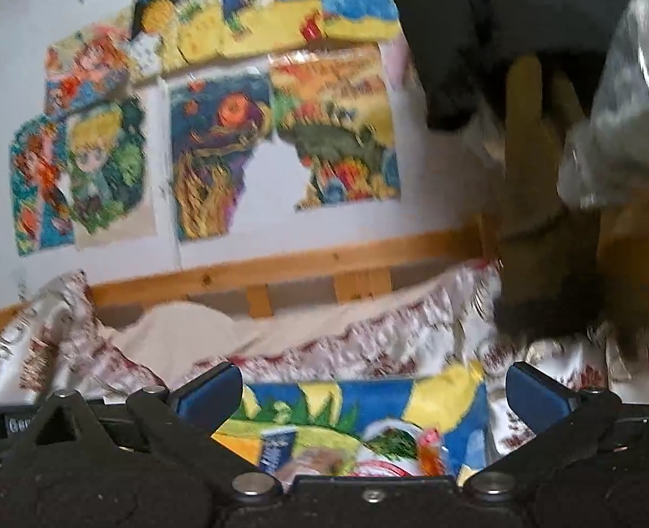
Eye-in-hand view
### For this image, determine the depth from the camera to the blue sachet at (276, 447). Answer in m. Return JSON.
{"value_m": 0.441}

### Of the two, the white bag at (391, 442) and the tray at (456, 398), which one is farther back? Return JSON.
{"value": "tray"}

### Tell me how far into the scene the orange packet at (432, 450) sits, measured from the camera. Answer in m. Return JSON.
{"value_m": 0.317}

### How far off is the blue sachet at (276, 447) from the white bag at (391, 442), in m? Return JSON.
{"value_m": 0.139}

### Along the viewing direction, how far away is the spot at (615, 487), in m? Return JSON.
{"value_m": 0.044}

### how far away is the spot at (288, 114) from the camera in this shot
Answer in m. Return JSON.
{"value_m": 0.886}

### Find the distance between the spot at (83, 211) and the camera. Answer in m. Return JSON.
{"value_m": 0.931}

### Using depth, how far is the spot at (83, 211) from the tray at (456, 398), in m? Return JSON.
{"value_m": 0.971}

